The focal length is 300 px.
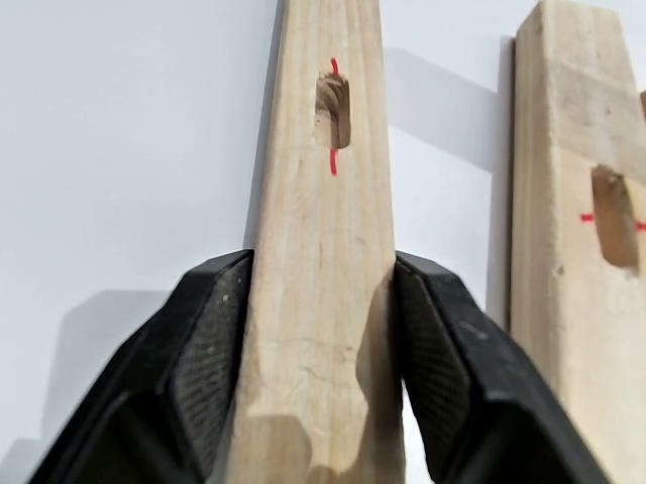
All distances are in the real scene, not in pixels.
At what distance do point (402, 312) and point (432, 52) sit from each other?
5.08 inches

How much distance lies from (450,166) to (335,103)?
0.169ft

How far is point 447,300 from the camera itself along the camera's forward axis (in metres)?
0.065

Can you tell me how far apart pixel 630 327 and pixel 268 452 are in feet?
0.347

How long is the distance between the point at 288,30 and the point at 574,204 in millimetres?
119

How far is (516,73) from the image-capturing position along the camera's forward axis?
0.473 ft

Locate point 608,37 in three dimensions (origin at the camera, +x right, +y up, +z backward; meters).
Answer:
(0.131, 0.097, -0.136)

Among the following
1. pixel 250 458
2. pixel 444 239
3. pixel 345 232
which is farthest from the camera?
pixel 444 239

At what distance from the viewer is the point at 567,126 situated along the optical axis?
0.115m

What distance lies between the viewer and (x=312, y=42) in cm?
11.4

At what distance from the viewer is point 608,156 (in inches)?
4.38

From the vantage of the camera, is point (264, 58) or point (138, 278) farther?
point (264, 58)

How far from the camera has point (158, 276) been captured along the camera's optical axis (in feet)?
0.315

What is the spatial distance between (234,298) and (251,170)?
2.14 inches

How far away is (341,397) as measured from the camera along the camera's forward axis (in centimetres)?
7.1

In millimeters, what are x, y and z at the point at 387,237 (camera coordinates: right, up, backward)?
(19, 4, -89)

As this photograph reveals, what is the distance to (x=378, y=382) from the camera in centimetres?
7.4

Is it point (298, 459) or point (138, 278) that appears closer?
point (298, 459)

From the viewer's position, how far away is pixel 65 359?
0.085m

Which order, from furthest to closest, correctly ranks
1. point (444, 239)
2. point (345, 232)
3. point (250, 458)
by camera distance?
point (444, 239) > point (345, 232) > point (250, 458)

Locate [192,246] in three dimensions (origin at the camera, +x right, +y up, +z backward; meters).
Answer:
(-0.042, 0.001, -0.100)
